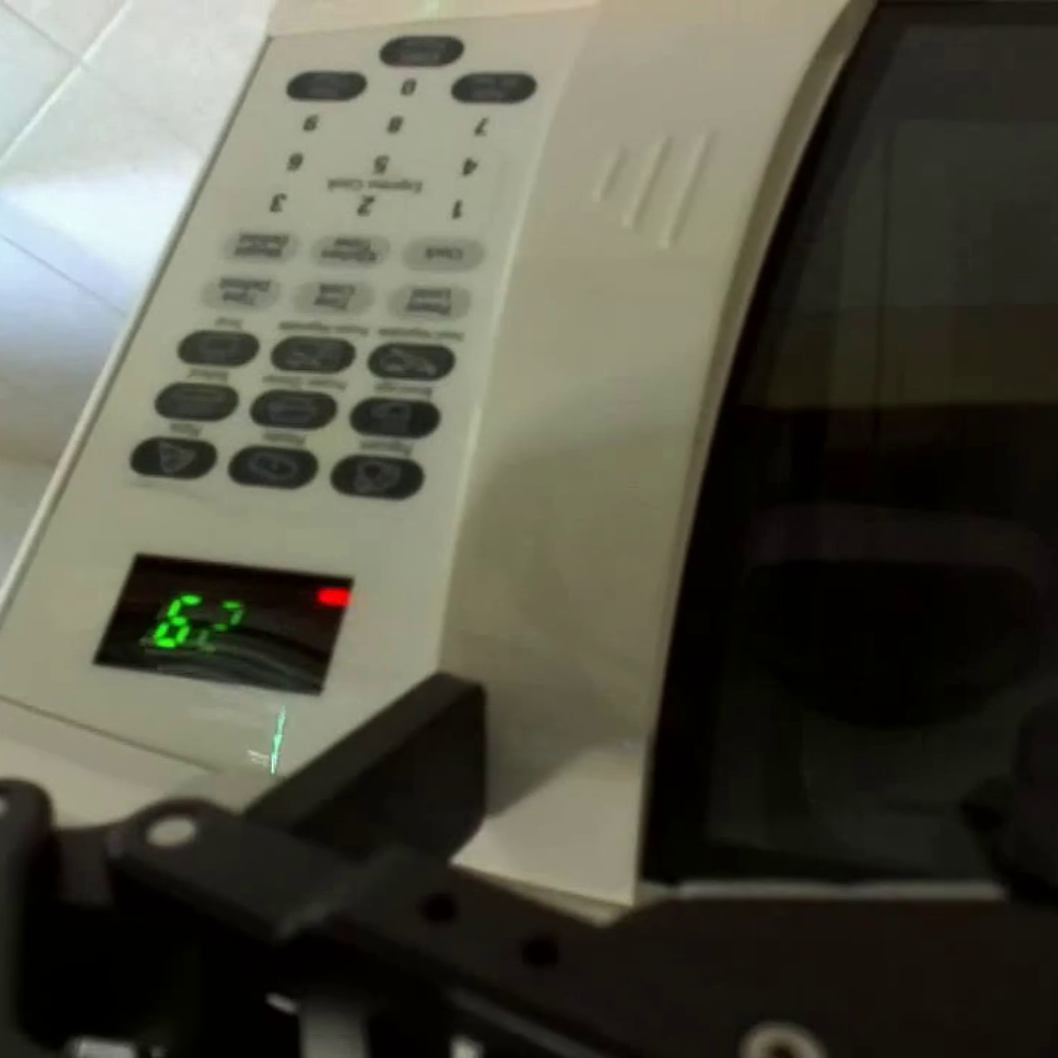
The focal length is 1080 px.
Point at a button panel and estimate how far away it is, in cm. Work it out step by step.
Position in the image: (321, 351)
Opposite edges: (272, 354), (356, 354)
Size in the image = 356 - 272 = 84 px
Real size ≈ 1.5 cm
Distance from the camera = focal length · real size / size in the image = 1080 · 1.5 / 84 = 19.3 cm
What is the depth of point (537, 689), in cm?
14.4
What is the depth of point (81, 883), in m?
0.096
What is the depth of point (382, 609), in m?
0.164
